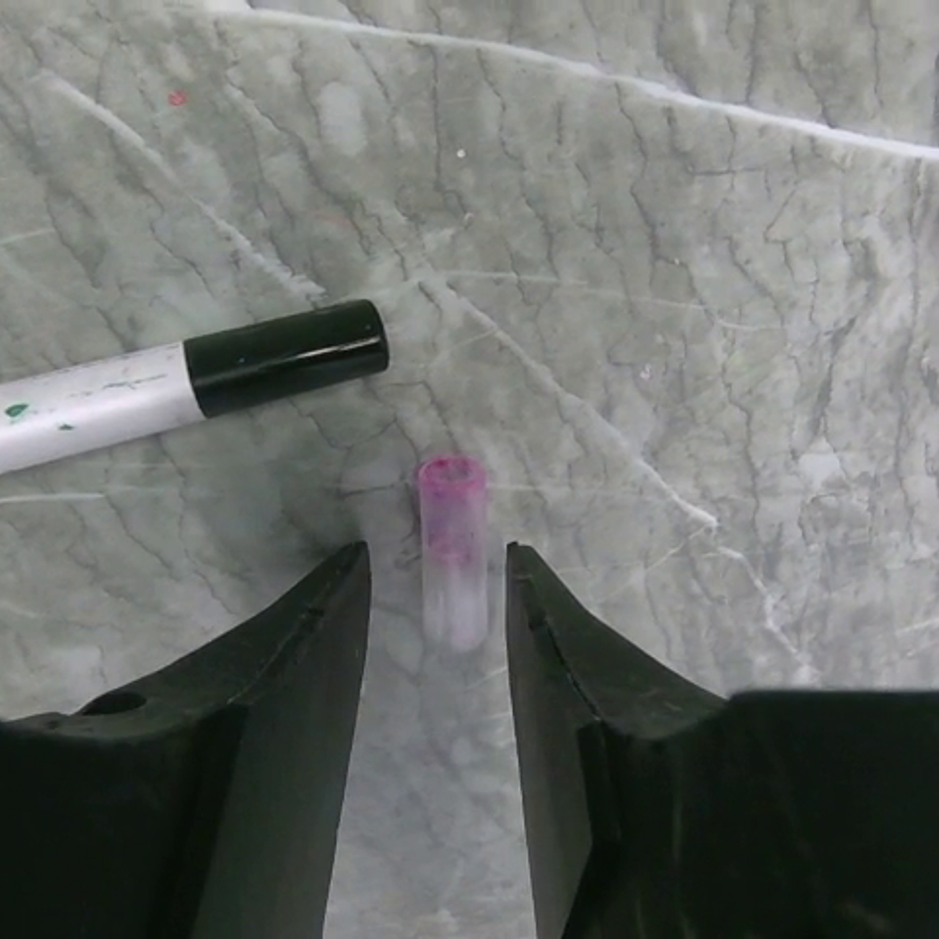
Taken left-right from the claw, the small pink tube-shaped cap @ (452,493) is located 0.4 centimetres to the right.
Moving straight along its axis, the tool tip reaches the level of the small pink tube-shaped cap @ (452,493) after 0.9 centimetres.
